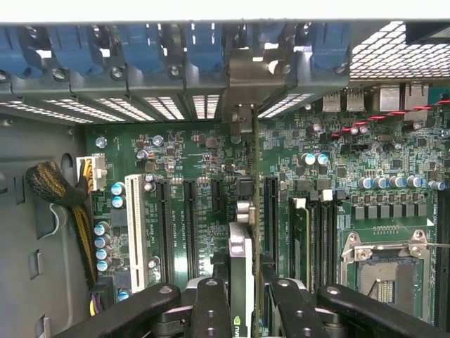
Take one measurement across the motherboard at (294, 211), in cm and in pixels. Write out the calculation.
Real span ≈ 28.0 cm
Edge pixels: (92, 207), (438, 214)
Span in the image = √((438 − 92)² + (214 − 207)²) = 346 px
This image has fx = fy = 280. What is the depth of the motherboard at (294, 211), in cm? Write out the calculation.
Depth = focal length × real span / span in the image = 280 × 28.0 / 346 = 22.7 cm
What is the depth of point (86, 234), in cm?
20.1
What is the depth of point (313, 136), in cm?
21.7
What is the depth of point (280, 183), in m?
0.218
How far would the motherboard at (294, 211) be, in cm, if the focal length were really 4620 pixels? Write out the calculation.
Depth = focal length × real span / span in the image = 4620 × 28.0 / 346 = 373.9 cm
